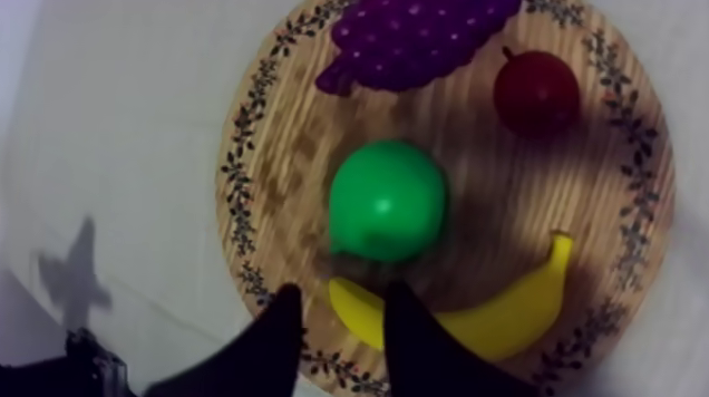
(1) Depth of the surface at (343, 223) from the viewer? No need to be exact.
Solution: about 23 cm
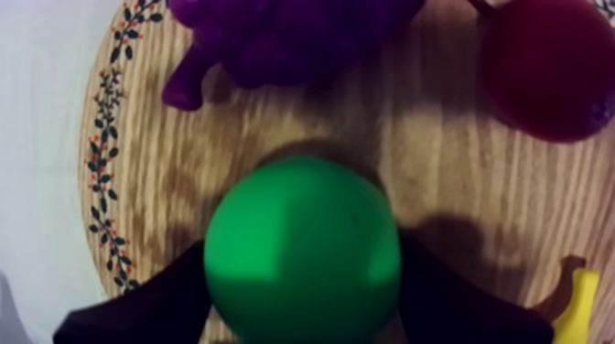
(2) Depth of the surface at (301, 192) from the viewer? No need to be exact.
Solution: about 10 cm
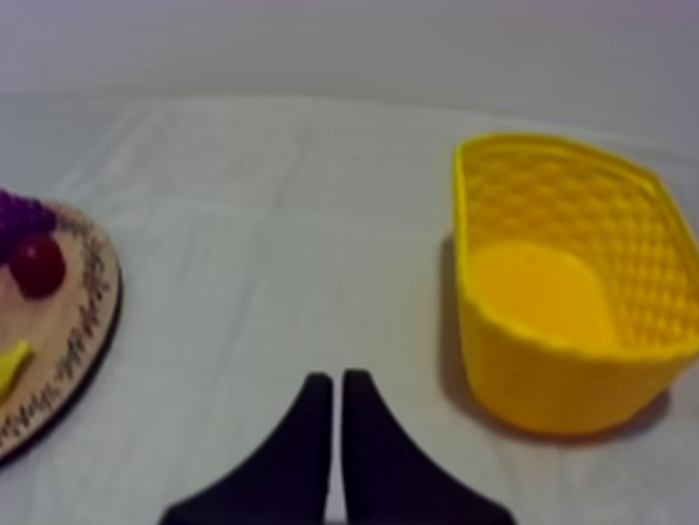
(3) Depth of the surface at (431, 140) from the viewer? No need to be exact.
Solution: about 59 cm
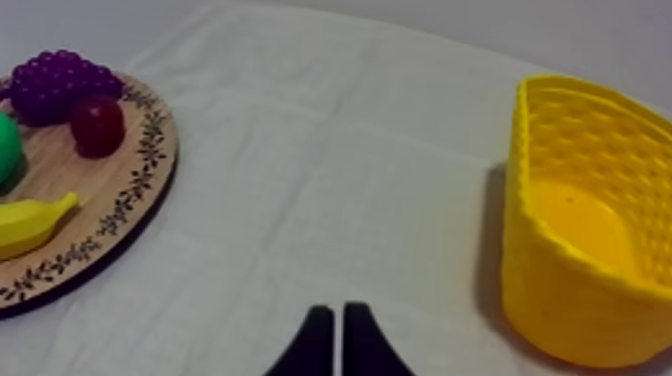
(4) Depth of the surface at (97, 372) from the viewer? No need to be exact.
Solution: about 26 cm
